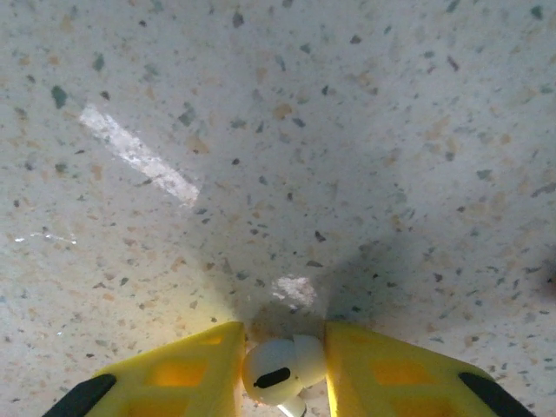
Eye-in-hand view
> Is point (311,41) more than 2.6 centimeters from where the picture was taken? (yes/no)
Yes
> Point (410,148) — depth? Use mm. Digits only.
70
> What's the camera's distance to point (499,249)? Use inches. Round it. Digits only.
3
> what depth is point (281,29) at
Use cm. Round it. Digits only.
6
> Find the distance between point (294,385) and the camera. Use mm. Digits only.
85
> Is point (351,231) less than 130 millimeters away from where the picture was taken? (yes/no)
Yes
